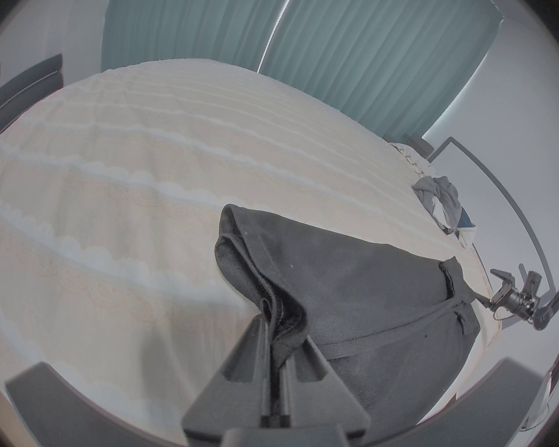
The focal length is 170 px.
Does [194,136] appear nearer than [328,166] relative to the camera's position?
Yes

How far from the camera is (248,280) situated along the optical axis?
10.0 centimetres

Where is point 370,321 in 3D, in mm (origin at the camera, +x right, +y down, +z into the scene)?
(83, 88, 126)

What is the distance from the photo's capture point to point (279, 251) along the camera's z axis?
12.7 centimetres

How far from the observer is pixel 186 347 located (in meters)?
0.070

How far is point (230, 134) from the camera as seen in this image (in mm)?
214

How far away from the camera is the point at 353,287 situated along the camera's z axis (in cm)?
14.0

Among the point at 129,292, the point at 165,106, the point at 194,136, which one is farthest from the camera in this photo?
the point at 165,106

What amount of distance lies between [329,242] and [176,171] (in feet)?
0.534

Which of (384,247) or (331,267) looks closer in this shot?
(331,267)

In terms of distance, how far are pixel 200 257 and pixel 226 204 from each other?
0.054 m

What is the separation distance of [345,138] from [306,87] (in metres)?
1.078

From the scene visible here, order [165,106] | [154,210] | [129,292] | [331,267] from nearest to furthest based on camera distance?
[129,292] < [154,210] < [331,267] < [165,106]

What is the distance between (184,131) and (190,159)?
63 mm

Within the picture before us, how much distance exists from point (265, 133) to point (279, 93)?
478 mm

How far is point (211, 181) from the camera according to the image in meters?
0.151

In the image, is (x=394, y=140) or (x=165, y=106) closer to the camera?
(x=165, y=106)

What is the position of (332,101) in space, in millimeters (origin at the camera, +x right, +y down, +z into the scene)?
(463, -1060, 1225)

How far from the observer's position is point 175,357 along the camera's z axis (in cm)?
6.4

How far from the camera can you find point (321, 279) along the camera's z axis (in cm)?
13.2

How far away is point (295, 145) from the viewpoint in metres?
0.274

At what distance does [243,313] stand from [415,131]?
2.199m

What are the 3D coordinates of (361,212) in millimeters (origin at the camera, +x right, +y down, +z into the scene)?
(121, -17, 232)
